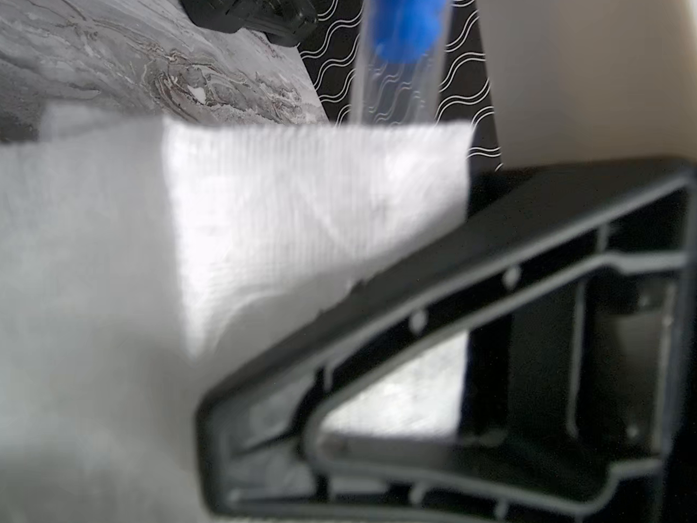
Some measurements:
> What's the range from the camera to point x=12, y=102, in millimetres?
201 mm.
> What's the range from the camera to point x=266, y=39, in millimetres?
506 mm.
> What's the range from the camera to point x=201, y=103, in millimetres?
346 mm.
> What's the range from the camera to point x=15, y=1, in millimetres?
219 mm.
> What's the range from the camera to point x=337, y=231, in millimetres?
53 mm.
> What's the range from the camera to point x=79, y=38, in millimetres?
251 mm.
